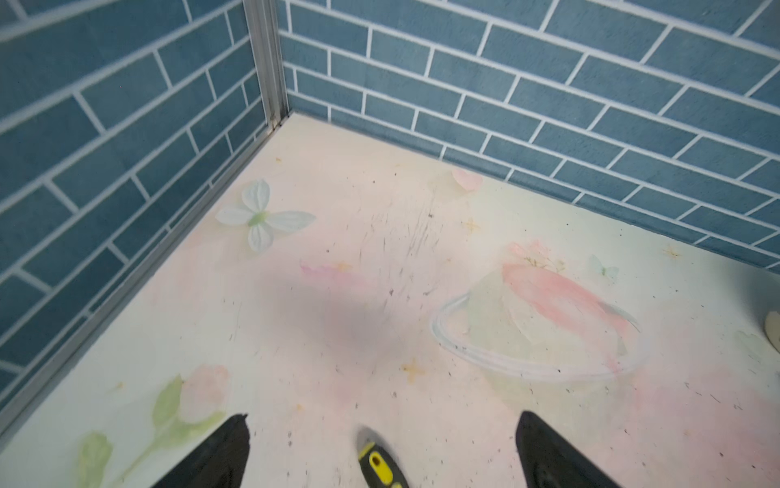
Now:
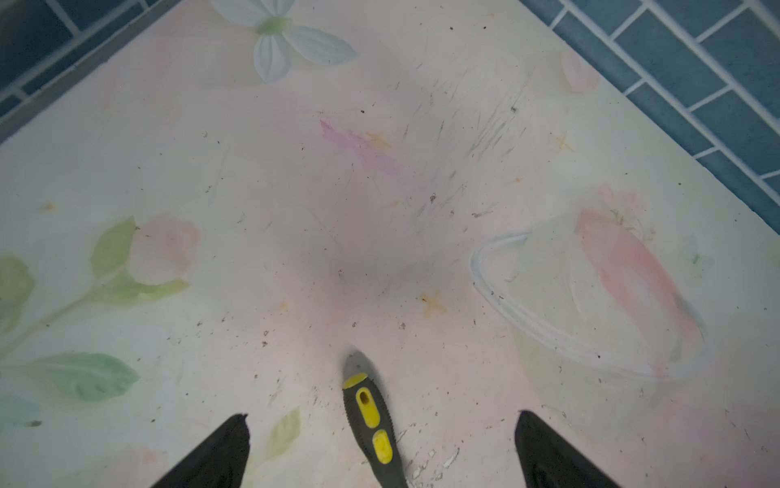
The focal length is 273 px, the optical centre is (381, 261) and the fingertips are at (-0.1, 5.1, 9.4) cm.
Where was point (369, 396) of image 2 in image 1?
[380, 458]
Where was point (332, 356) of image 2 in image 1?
[345, 437]
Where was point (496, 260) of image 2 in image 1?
[451, 321]
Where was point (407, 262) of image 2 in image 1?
[385, 344]
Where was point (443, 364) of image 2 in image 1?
[435, 416]
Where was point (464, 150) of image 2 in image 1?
[404, 253]
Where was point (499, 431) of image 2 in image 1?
[499, 461]
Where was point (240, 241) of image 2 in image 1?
[258, 368]
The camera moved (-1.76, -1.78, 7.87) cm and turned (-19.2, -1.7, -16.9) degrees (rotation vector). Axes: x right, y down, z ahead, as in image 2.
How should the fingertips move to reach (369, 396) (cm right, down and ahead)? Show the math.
In image 1: (380, 458)
Lens distortion: small
Corrected for the turn = (380, 458) rotated by (19.2, 1.7, 16.9) degrees = (351, 337)
Shift in y = 337 - 396 = -59 px
Pixels from centre = 337 - 261 = 76 px
Depth = (focal length * move down - pixels from centre * move ahead) / shift = (273 * (-1.78) - 76 * 7.87) / (-59) = (-485.94 - 598.12) / (-59) = -1084.06 / (-59) = 18.4 cm
Right of the camera: about -0.8 cm
Down from the camera: about 8.4 cm
From the fingertips = (right, down, depth) - fingertips = (-0.8, 8.4, 18.4) - (-0.1, 5.1, 9.4) = (-0.7, 3.3, 9.0) cm
Between the fingers? no
